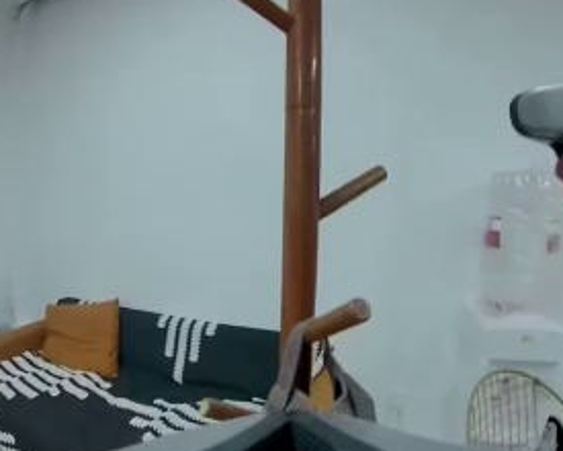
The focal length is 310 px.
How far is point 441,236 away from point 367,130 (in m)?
0.496

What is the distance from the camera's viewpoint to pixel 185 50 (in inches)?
55.49

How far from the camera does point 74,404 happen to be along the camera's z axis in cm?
97.6

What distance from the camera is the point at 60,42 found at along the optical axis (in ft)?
5.479

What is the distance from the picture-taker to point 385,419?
3.615 feet

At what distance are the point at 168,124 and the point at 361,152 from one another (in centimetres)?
90.7

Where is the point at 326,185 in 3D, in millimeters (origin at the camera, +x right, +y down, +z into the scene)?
(177, -159, 1208)

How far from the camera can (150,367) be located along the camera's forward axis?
1.315 m

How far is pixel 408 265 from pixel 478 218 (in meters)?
0.319

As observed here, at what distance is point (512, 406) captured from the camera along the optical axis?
756 millimetres

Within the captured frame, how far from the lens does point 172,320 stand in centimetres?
136.9

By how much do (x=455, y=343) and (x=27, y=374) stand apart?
75.82 inches

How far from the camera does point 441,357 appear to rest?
105.5 centimetres

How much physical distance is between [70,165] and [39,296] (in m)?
0.880

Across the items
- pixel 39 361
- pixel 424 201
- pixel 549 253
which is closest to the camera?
pixel 549 253

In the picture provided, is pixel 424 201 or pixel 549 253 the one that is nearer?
pixel 549 253

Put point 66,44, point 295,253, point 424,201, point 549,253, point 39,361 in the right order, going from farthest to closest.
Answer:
point 66,44 → point 39,361 → point 424,201 → point 549,253 → point 295,253

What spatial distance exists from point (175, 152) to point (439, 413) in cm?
164.5

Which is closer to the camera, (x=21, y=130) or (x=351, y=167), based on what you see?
(x=351, y=167)

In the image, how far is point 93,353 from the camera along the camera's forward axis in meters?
1.288

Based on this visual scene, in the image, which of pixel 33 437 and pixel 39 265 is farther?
pixel 39 265

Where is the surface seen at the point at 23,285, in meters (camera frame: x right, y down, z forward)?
(-1.762, 0.364, 1.712)

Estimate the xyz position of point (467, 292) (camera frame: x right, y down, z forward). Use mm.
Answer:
(706, 238, 1038)
